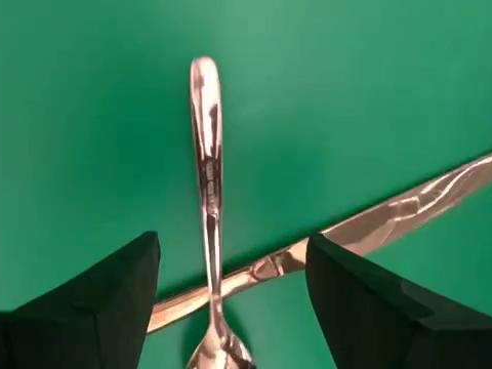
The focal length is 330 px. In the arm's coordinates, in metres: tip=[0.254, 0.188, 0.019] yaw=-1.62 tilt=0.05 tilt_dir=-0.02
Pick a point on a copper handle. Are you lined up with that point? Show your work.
Copper handle: at (206, 154)
Spot straight below the gripper: (227, 213)
Offset right in the image ≈ -0.008 m
Offset up in the image ≈ 0.025 m
Image right, in the arm's axes = (cos(yaw), sin(yaw)) = (cos(-1.62), sin(-1.62)) = (-0.049, -0.999)
Image up, in the arm's axes = (-sin(yaw), cos(yaw)) = (0.999, -0.049)
Move = offset right × image right + offset up × image up = -0.008 × (-0.049, -0.999) + 0.025 × (0.999, -0.049) = (0.025, 0.007) m
Target = tip + move = (0.254, 0.188) + (0.025, 0.007) = (0.279, 0.195) m
Length of the move = √(0.025² + 0.007²) = 0.026 m
Lined up (within 0.02 m)? 0.026 ≥ 0.02, so no
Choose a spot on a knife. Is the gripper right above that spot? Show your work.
Knife: at (404, 209)
Spot straight below the gripper: (227, 213)
Offset right in the image ≈ 0.072 m
Offset up in the image ≈ 0.001 m
Image right, in the arm's axes = (cos(yaw), sin(yaw)) = (cos(-1.62), sin(-1.62)) = (-0.049, -0.999)
Image up, in the arm's axes = (-sin(yaw), cos(yaw)) = (0.999, -0.049)
Move = offset right × image right + offset up × image up = 0.072 × (-0.049, -0.999) + 0.001 × (0.999, -0.049) = (-0.003, -0.072) m
Target = tip + move = (0.254, 0.188) + (-0.003, -0.072) = (0.251, 0.116) m
Length of the move = √((-0.003)² + (-0.072)²) = 0.072 m
Lined up (within 0.02 m)? 0.072 ≥ 0.02, so no
